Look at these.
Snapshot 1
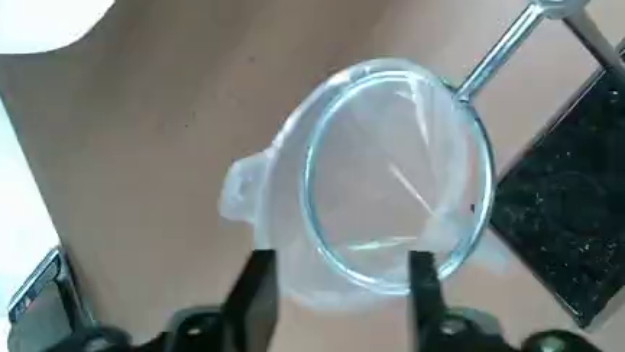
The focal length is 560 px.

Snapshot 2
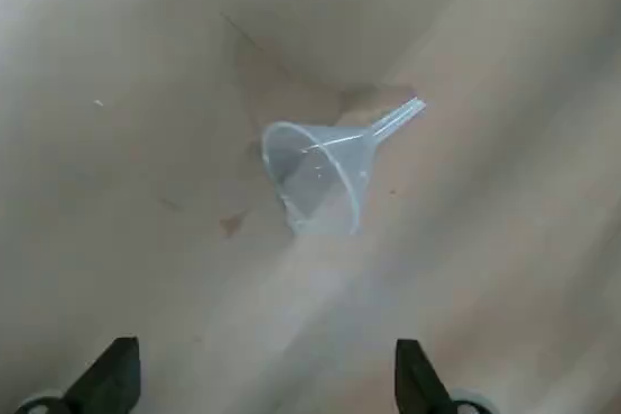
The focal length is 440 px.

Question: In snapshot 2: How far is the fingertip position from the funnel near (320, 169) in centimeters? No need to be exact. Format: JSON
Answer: {"result_cm": 20}

